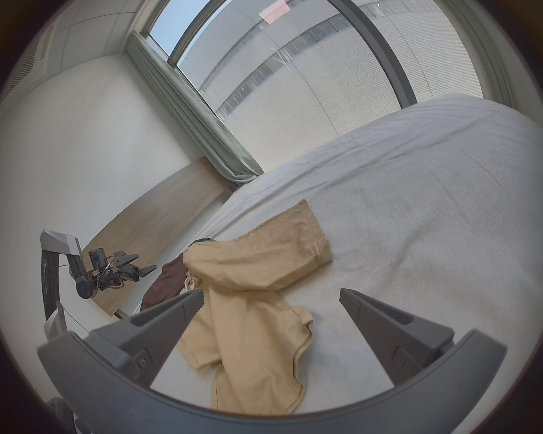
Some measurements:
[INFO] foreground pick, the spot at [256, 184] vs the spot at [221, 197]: The spot at [256, 184]
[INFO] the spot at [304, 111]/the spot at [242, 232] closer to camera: The spot at [242, 232]
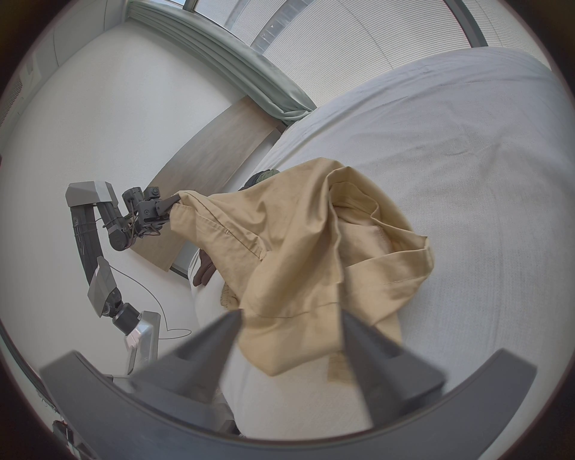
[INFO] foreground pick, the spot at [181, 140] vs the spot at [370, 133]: The spot at [370, 133]
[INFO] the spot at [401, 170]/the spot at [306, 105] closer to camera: The spot at [401, 170]
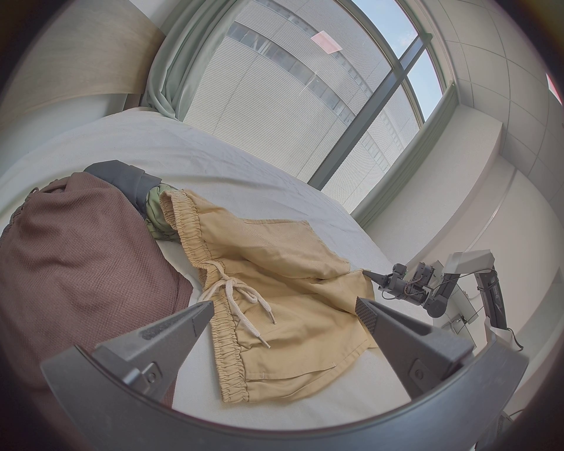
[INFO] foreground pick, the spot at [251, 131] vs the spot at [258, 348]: The spot at [258, 348]
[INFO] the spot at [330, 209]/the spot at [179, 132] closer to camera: The spot at [179, 132]
